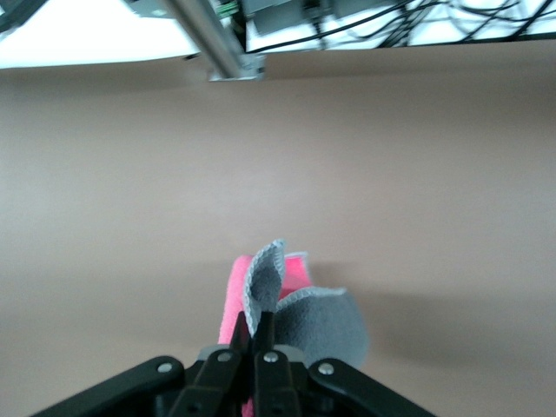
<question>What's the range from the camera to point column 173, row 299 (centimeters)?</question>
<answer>Roughly 51.2 cm</answer>
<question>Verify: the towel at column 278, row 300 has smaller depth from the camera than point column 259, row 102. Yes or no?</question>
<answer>Yes</answer>
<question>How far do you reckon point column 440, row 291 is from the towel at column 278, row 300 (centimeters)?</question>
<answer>Roughly 35.5 cm</answer>
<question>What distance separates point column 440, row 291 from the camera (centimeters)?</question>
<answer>Roughly 44.8 cm</answer>
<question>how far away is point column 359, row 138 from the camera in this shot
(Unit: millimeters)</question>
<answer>Roughly 482 mm</answer>
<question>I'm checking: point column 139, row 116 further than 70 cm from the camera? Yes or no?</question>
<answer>No</answer>
